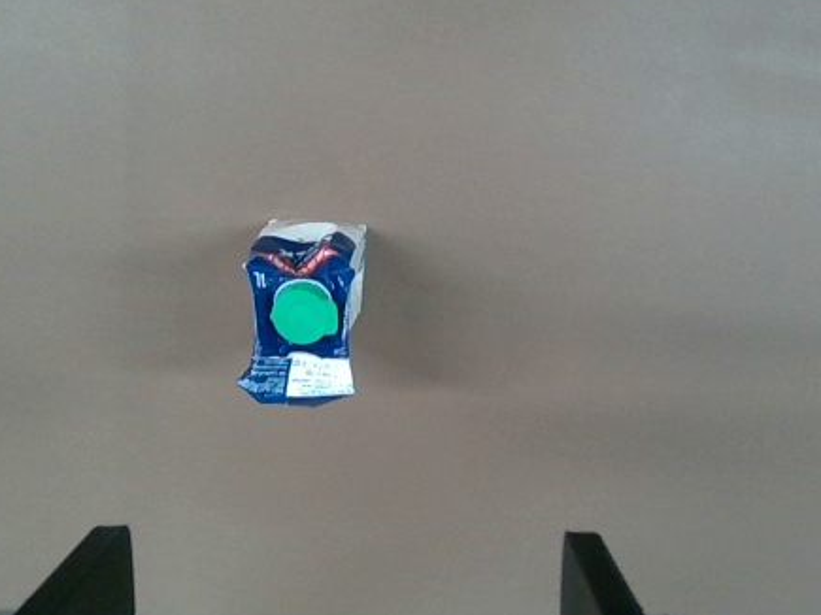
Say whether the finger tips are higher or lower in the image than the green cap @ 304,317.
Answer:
lower
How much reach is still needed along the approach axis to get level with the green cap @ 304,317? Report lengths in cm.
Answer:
22.1
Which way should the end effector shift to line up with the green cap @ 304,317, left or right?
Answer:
left
